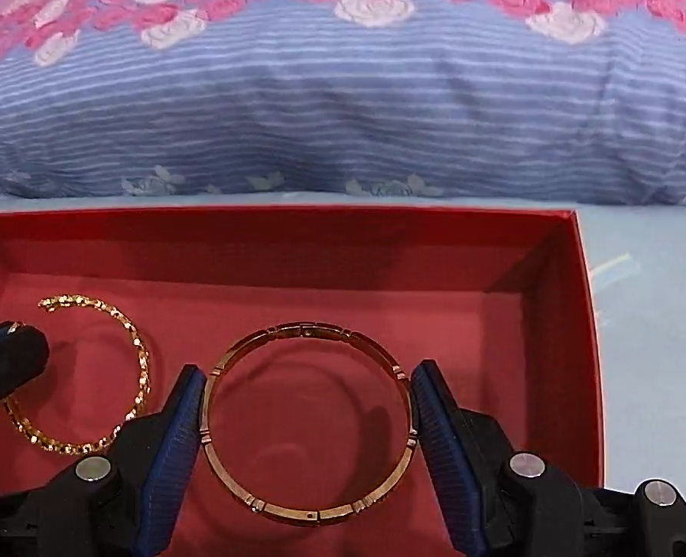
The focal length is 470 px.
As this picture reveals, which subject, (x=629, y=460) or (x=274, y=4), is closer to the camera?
(x=629, y=460)

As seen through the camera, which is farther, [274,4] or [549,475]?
[274,4]

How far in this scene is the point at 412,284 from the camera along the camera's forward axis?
0.16 meters

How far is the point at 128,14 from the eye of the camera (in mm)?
232

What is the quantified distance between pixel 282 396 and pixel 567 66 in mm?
172

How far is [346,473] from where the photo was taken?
14.0 cm

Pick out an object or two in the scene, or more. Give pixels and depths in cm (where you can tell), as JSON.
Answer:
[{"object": "red tray", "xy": [587, 357], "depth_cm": 10.1}, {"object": "pink-and-blue floral pillow", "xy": [423, 51], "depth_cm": 18.2}, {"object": "plain gold bangle", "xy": [308, 422]}]

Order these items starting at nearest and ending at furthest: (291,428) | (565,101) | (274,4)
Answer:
1. (291,428)
2. (565,101)
3. (274,4)

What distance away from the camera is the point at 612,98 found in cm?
16.6

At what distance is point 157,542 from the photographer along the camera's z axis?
0.07 metres

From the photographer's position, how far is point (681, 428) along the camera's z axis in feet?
0.41

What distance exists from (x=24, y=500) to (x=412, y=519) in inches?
4.21

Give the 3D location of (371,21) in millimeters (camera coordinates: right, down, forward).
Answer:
(15, -116, 194)

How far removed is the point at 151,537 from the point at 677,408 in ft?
0.53

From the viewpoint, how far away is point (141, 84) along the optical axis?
0.21m

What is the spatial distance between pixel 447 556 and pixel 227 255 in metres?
0.12

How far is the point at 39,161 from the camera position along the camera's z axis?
245mm

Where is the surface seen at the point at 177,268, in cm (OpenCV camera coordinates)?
(-6.1, -0.4, 16.8)
